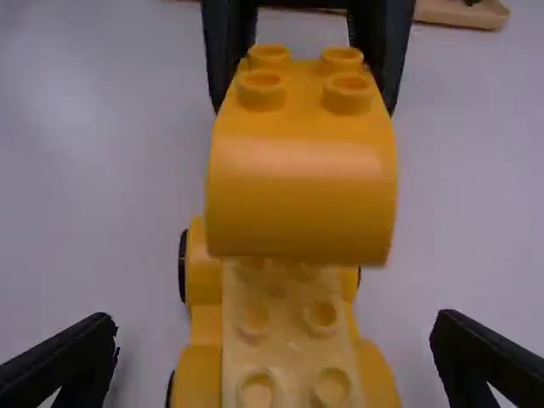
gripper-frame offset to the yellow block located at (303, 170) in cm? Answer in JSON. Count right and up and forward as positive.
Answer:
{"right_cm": 0.4, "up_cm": 5.4, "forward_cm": -1.8}
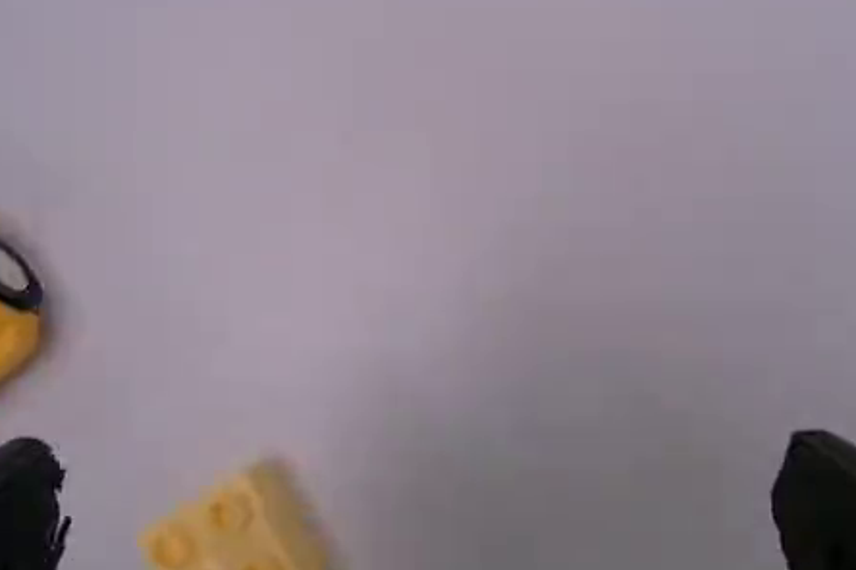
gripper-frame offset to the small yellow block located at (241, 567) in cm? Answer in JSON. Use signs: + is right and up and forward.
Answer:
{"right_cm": -4.3, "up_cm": -8.5, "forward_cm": 5.4}
